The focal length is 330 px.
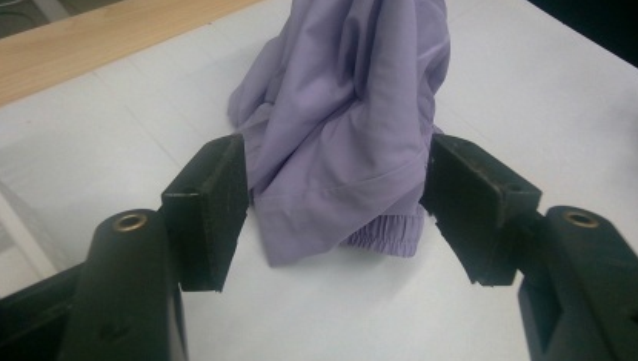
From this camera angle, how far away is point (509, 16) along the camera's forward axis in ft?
1.44

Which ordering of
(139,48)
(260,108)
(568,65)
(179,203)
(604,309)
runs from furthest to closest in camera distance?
(568,65) > (139,48) > (260,108) > (179,203) > (604,309)

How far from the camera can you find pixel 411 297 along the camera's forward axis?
23.7cm

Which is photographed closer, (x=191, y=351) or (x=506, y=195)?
(x=506, y=195)

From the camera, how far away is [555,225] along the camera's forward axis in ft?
0.23

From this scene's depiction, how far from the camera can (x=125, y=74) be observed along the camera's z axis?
29.0 cm

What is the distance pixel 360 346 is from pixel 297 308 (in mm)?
48

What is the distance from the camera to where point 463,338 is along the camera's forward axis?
8.97 inches

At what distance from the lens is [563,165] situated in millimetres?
327

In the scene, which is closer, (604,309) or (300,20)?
(604,309)

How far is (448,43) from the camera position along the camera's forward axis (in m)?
0.20

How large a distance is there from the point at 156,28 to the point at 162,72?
8.2 cm

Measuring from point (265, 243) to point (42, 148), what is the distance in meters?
0.18

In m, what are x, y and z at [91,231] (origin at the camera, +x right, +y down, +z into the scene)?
(-0.153, 0.034, 0.221)

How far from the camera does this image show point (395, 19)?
0.18 meters

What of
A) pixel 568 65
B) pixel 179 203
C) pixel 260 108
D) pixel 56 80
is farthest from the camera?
pixel 568 65

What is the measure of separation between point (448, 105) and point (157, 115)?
275 millimetres

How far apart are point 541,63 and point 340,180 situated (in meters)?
0.35

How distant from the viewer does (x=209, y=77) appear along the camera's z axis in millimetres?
305

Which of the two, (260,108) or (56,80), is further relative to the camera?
(56,80)

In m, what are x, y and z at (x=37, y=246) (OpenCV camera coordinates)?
(-0.116, 0.027, 0.136)

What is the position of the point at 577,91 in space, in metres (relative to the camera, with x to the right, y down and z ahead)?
(0.301, -0.104, 0.385)

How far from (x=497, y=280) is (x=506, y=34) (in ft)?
1.44
